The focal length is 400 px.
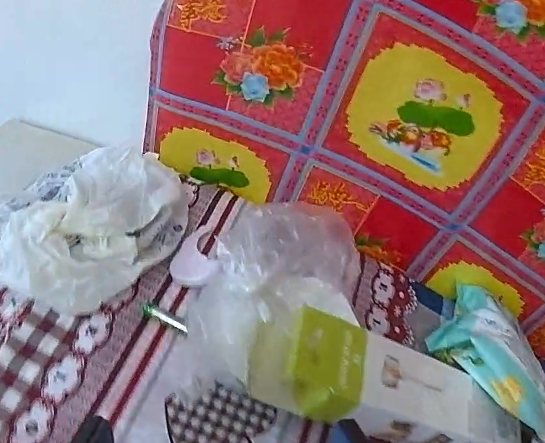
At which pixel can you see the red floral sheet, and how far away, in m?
(497, 69), 0.251 m

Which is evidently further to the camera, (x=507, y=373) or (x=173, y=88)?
(x=173, y=88)

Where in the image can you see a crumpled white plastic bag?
(88, 240)

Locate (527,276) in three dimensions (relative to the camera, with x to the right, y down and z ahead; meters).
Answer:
(0.256, 0.037, 0.343)

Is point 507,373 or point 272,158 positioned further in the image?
point 272,158

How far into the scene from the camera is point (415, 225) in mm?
359

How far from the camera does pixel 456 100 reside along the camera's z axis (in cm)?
27.7

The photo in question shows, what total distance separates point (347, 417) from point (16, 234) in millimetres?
256

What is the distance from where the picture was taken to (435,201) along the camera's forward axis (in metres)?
0.34

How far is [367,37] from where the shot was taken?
0.888ft

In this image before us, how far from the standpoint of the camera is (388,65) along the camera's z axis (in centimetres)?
27.9

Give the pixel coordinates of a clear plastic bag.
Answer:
(281, 259)

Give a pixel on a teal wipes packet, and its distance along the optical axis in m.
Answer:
[497,371], 0.252 m

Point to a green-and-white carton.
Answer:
(373, 390)

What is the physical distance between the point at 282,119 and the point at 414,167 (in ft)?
0.38

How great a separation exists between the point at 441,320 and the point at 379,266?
82 mm

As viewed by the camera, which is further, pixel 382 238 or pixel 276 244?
pixel 382 238

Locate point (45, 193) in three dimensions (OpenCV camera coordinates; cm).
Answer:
(-18.6, -3.2, 30.0)

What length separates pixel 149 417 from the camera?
21.9 cm

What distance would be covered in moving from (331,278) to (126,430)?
190mm

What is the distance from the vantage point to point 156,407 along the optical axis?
22.5 cm

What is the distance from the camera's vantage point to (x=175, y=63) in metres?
0.32
